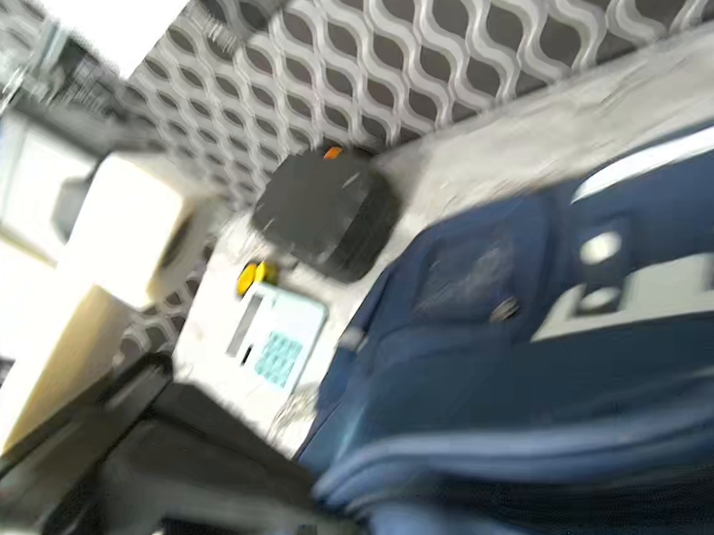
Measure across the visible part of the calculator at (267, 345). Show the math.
Physical size ≈ 12.2 cm
Edge pixels: (255, 375), (291, 292)
Size in the image = √((291 - 255)² + (375 - 292)²) = 90 px
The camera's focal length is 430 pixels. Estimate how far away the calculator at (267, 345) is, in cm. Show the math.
Distance from the camera = focal length · physical size / size in the image = 430 · 12.2 / 90 = 58.3 cm
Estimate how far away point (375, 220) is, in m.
0.51
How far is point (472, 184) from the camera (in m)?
0.47
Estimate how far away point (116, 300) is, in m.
0.15
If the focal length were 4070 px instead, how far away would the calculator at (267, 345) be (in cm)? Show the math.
Distance from the camera = focal length · physical size / size in the image = 4070 · 12.2 / 90 = 551.7 cm
